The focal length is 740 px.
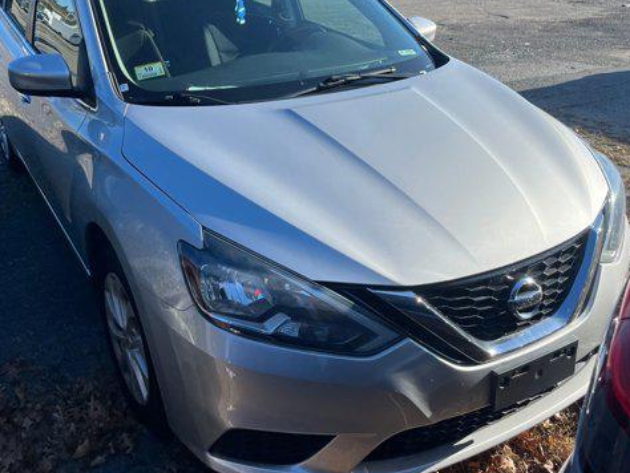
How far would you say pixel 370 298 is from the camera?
2.09 m

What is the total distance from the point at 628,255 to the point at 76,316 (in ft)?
8.23

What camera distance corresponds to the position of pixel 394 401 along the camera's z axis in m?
2.11

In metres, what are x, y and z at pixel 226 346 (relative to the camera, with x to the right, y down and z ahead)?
(-0.25, 0.31, 2.13)

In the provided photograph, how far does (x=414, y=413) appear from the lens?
2.15 meters

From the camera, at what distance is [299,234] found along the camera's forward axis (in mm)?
2196

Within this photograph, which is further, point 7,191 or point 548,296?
point 7,191

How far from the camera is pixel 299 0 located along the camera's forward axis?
3.99 meters

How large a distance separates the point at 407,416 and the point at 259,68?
5.78 ft

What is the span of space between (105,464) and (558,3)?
13.8 meters

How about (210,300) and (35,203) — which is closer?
(210,300)

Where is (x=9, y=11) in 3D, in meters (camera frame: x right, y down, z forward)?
(-1.97, -1.46, 4.70)

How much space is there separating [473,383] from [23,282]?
2698 millimetres

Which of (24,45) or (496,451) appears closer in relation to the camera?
(496,451)

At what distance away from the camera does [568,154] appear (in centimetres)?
286

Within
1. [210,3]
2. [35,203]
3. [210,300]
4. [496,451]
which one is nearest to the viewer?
[210,300]

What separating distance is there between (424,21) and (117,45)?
1859 mm

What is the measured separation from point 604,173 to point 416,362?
1311mm

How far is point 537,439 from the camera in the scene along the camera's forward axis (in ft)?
9.48

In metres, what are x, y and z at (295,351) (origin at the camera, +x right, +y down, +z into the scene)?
(-0.05, 0.32, 2.10)

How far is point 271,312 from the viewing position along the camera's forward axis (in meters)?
2.14

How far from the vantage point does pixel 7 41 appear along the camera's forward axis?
443cm

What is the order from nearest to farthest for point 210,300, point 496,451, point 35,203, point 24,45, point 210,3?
1. point 210,300
2. point 496,451
3. point 210,3
4. point 24,45
5. point 35,203
